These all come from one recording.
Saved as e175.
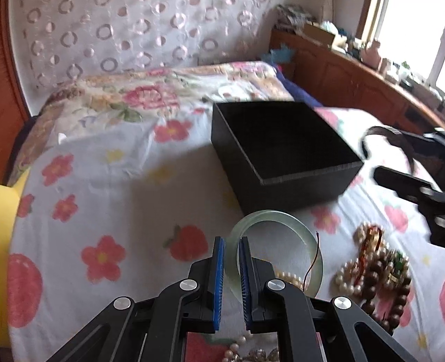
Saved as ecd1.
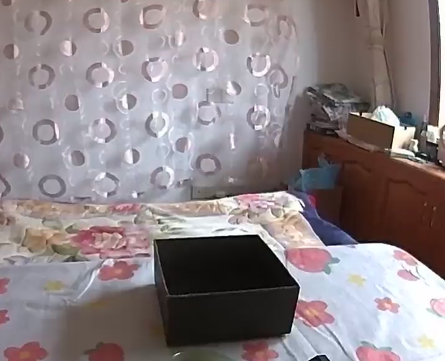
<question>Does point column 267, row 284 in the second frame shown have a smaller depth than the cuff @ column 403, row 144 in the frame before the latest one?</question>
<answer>No.</answer>
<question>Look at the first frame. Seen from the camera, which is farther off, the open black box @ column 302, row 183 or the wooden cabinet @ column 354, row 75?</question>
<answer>The wooden cabinet.</answer>
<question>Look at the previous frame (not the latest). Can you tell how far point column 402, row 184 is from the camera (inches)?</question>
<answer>4.5 inches.</answer>
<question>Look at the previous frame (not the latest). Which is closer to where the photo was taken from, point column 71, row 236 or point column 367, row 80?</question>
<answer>Point column 71, row 236.</answer>
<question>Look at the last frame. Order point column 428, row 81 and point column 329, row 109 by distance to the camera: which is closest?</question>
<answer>Point column 428, row 81.</answer>
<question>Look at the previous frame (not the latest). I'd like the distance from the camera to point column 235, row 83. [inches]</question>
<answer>42.0 inches.</answer>
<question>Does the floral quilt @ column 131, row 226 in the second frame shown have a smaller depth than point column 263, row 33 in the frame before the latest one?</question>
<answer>Yes.</answer>
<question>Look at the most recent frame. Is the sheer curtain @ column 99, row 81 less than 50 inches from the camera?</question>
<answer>No.</answer>
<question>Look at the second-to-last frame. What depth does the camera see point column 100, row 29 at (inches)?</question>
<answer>48.1 inches.</answer>
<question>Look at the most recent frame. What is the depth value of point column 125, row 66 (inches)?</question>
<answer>80.4 inches.</answer>
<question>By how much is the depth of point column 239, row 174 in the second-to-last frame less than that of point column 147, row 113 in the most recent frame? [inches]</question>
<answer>77.0 inches.</answer>
